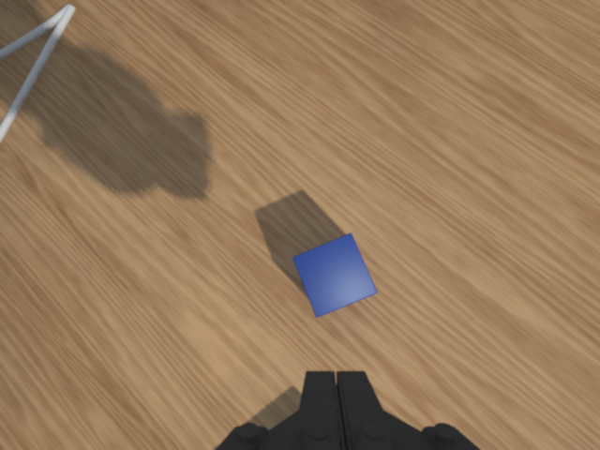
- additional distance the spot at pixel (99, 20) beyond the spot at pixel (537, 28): 50 millimeters
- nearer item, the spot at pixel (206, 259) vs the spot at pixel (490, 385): the spot at pixel (490, 385)
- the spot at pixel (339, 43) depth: 242 millimeters
